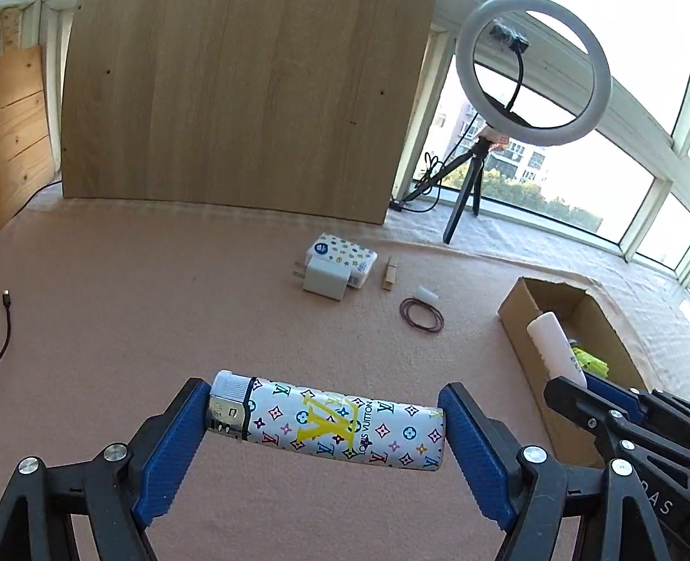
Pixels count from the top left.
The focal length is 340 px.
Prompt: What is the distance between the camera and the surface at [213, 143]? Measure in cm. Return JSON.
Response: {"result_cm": 43.3}

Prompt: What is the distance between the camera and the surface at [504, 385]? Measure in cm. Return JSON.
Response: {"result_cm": 34.0}

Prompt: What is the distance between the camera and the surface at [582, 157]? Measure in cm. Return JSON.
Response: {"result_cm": 67.9}

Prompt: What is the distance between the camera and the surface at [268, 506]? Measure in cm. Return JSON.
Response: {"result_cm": 19.9}

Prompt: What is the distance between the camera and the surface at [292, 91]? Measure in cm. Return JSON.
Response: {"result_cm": 41.6}

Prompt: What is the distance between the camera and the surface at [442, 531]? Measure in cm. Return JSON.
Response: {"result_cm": 20.6}

